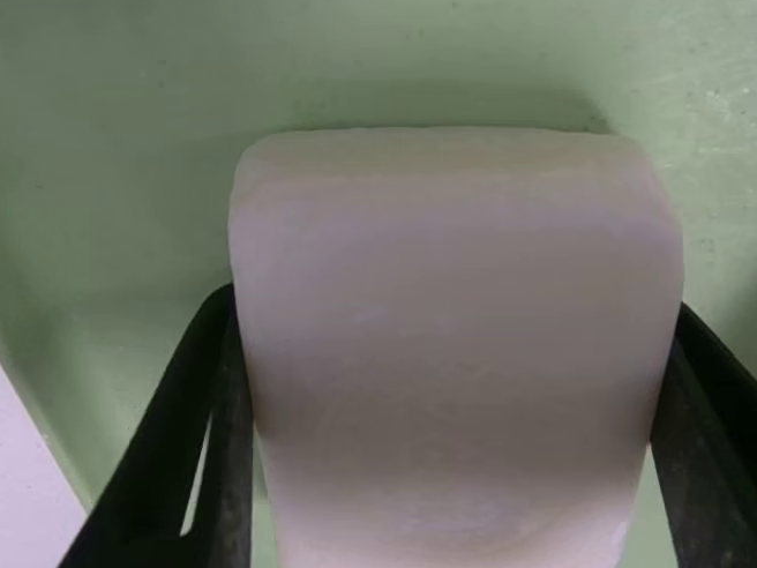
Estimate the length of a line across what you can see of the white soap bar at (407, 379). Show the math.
Physical size: about 6.1 cm
Opposite edges: (251, 385), (662, 370)
Apparent size = sqrt((662 - 251)^2 + (385 - 370)^2) = 411 px
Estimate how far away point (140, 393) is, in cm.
14.1
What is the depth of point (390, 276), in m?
0.102
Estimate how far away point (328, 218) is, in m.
0.100
